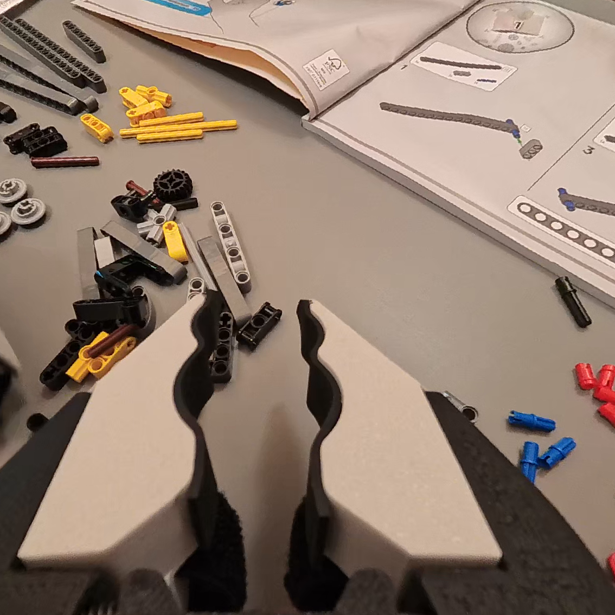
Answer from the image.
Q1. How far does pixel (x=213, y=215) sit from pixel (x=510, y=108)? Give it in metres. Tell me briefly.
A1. Roughly 0.180 m.

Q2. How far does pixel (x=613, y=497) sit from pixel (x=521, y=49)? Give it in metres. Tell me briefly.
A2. Roughly 0.268 m.

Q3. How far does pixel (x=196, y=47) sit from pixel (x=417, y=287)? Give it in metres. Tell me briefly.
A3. Roughly 0.222 m.

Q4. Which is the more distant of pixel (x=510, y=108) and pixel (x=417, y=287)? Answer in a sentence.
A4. Pixel (x=510, y=108) lies farther out.

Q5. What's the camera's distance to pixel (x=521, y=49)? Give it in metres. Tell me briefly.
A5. Depth: 0.304 m.

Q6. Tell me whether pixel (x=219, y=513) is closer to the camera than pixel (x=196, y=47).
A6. Yes

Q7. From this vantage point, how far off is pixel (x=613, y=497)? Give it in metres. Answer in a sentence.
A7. Pixel (x=613, y=497) sits about 0.160 m away.

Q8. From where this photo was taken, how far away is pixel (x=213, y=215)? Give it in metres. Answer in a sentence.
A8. The camera is 0.224 m from pixel (x=213, y=215).

